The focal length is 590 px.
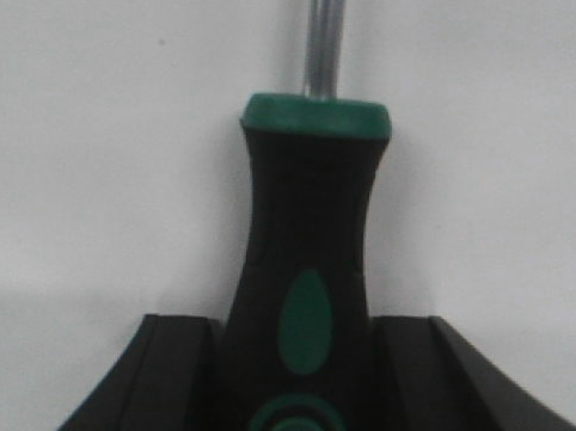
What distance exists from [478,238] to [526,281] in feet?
0.05

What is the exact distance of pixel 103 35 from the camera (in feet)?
0.39

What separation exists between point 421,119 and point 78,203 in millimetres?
75

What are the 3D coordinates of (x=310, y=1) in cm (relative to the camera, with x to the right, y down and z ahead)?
(0.4, -4.1, 11.2)

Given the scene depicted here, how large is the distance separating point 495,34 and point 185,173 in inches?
2.72

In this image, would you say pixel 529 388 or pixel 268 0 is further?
pixel 529 388

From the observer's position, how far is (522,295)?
133mm

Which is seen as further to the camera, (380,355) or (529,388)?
(529,388)

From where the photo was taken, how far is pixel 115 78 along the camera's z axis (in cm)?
12.0

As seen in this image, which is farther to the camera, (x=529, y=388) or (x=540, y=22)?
(x=529, y=388)

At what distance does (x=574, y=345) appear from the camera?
13.6cm

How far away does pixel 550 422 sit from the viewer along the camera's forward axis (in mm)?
83

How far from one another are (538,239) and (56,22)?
0.361 feet

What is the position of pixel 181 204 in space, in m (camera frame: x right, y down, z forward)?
(-0.023, -0.002, 0.127)

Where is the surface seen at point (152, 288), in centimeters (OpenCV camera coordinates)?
(-3.0, 1.6, 13.3)

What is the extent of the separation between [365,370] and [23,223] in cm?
7.9

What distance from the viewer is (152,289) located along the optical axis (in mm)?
133

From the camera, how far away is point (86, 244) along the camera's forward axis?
13.0 centimetres

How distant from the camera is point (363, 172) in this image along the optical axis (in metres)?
0.10

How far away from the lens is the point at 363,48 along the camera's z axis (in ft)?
0.39

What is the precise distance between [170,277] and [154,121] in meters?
0.04
